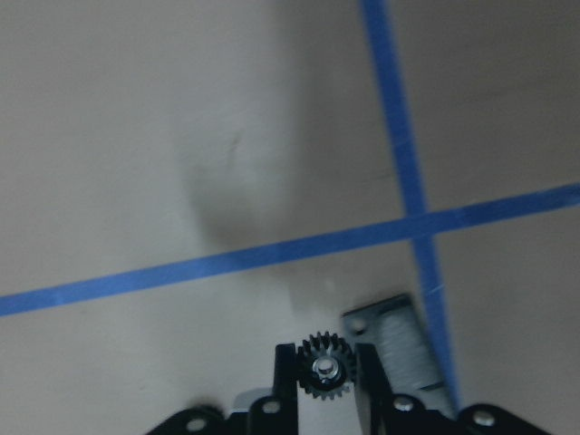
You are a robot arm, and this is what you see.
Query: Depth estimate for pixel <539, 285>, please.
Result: Pixel <539, 285> sits about 18.5 cm away.
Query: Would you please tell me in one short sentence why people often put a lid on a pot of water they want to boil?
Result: A lid keeps the heat in, so the water boils sooner.
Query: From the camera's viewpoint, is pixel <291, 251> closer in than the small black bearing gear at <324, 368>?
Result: No.
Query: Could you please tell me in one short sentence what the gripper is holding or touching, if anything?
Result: The gripper is holding a small, dark, toothed gear.
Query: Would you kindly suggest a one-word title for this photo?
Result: Gear
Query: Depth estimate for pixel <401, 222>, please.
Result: 18.2 cm or so.
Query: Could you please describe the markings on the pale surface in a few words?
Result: Crossing blue lines
